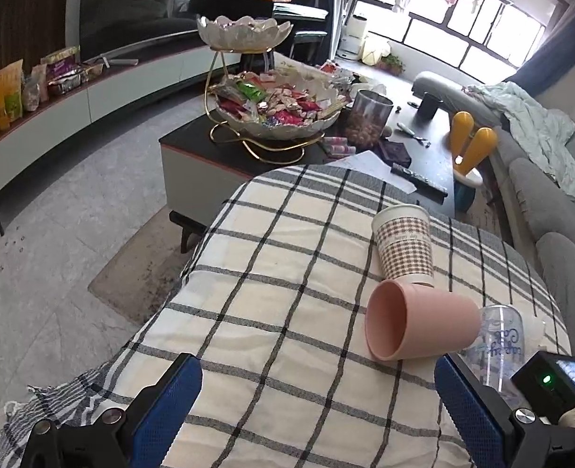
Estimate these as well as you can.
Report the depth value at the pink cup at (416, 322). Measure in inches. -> Roughly 8.2 inches from the viewpoint.
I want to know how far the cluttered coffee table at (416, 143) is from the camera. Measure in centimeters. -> Roughly 85.0 centimeters from the viewpoint.
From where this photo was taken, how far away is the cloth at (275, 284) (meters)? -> About 0.289 meters from the camera.
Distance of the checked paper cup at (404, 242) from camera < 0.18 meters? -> no
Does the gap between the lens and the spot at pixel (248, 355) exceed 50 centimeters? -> no
